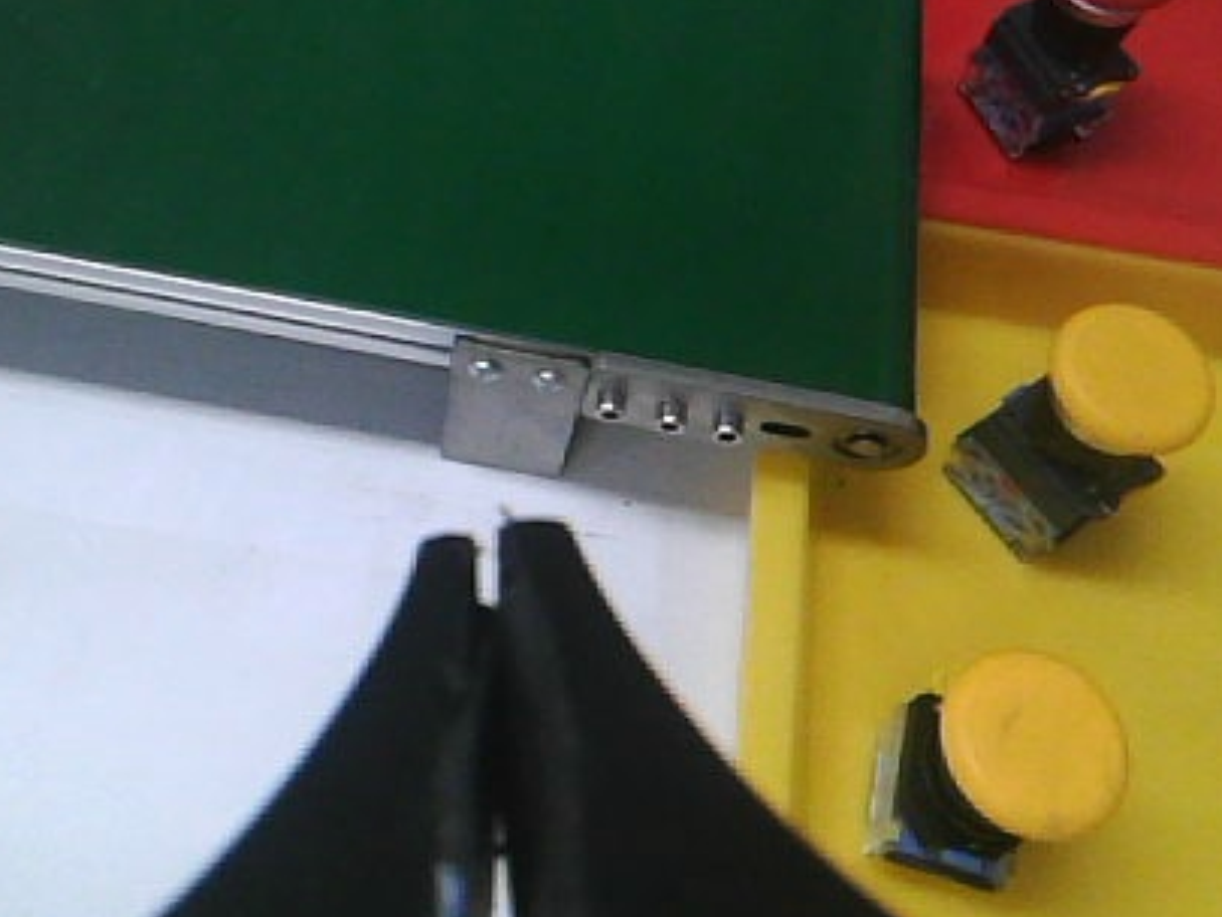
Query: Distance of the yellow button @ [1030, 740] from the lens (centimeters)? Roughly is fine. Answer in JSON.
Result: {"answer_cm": 30}
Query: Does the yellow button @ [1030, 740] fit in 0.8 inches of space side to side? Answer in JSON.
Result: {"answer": false}
